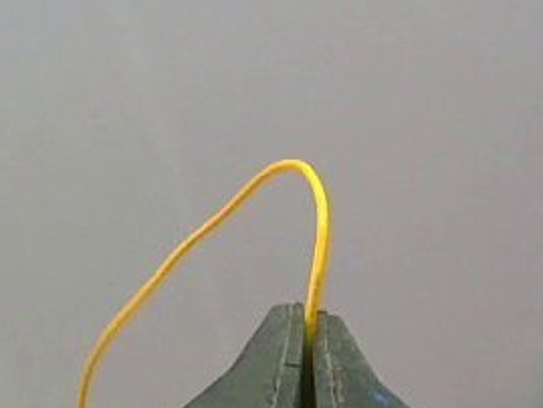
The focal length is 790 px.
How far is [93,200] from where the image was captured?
65.1 centimetres

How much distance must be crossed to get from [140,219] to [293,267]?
0.438 feet

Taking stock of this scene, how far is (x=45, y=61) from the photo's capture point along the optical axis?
24.56 inches

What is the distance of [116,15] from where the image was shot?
0.618 m

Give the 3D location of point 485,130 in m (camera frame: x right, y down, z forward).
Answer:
(0.178, -0.061, 0.652)

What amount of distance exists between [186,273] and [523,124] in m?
0.308

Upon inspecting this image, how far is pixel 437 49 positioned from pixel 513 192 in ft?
0.457

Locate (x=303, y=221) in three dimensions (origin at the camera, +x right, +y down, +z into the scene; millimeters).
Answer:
(28, 15, 662)

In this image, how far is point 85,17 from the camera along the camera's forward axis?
618 mm

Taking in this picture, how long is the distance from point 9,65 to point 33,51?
0.022 meters

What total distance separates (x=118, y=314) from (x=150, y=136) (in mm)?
154

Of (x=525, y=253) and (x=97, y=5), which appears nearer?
(x=97, y=5)

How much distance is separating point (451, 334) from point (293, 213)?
0.591 feet

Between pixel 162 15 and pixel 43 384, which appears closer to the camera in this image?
pixel 162 15

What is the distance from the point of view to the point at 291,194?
2.155 feet

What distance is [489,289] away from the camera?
68.5 centimetres

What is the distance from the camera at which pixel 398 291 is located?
0.681 metres

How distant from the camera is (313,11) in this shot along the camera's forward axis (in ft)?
2.045

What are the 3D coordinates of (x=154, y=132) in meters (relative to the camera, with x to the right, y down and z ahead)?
(-0.092, -0.057, 0.640)

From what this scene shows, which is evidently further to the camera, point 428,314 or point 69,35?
point 428,314

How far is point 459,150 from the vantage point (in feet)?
2.149
